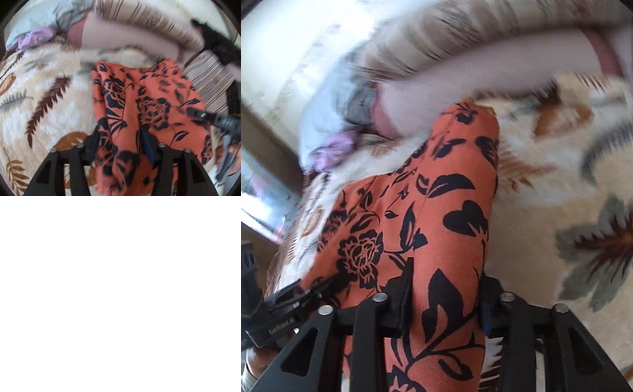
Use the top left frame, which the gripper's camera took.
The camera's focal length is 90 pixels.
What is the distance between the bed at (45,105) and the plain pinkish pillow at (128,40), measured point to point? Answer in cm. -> 44.6 cm.
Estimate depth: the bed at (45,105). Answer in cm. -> 16.7 cm.
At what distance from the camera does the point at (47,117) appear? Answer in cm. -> 15.7 cm.
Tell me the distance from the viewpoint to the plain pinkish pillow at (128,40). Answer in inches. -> 15.2 in.
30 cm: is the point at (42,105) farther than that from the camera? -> No.
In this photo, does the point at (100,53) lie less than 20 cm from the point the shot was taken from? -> No.
